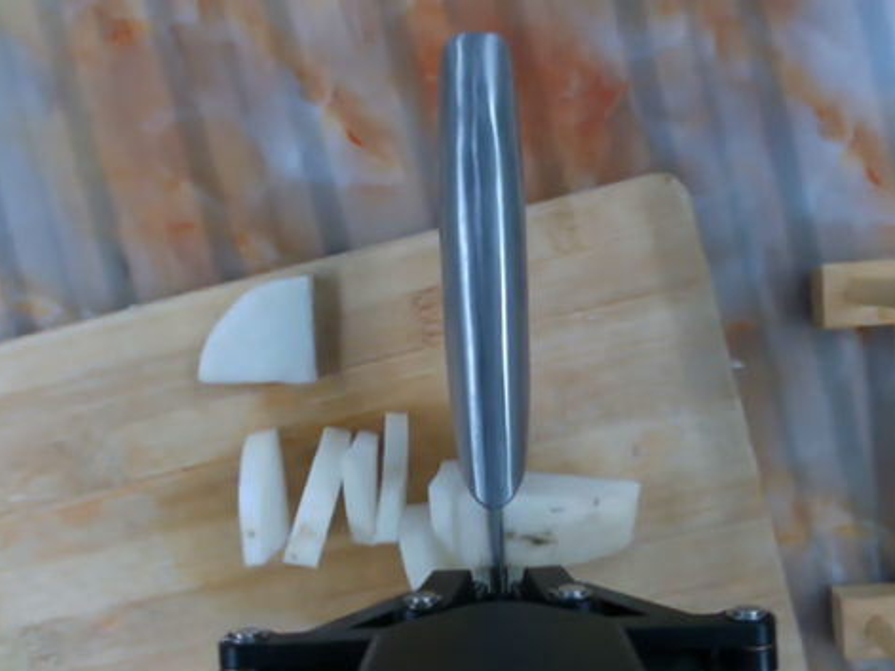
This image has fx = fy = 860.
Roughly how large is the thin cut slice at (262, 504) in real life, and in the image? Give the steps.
Actual size: about 4.4 cm
Edge pixels: (255, 433), (268, 560)
Size in pixels = sqrt((268 - 255)^2 + (560 - 433)^2) = 128 px
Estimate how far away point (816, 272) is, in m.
0.293
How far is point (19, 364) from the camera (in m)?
0.300
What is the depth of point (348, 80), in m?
0.305
